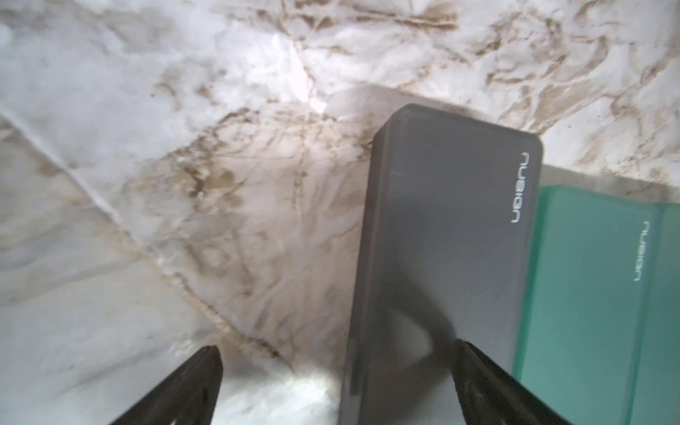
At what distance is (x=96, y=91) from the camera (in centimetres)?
8.8

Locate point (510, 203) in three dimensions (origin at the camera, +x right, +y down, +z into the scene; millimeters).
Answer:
(71, -6, 97)

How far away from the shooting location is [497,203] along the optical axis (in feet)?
0.314

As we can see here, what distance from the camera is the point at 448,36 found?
11.6cm

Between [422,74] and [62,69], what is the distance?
14.3cm

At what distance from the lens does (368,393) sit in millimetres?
88

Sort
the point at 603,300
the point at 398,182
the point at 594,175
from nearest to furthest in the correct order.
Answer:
the point at 398,182 < the point at 603,300 < the point at 594,175

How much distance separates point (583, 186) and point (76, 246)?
9.67 inches

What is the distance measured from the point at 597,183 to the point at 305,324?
18.1cm

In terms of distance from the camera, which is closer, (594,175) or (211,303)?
(211,303)

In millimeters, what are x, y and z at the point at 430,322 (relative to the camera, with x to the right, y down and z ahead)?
(36, 37, 92)

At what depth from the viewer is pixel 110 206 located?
0.299ft

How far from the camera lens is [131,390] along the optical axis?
0.096m

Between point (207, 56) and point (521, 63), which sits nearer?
point (207, 56)

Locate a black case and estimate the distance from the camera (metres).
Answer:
[449,228], 0.092 metres

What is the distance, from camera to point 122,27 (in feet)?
0.292

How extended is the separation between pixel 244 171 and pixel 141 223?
4.3 cm

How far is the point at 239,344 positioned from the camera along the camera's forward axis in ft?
0.339
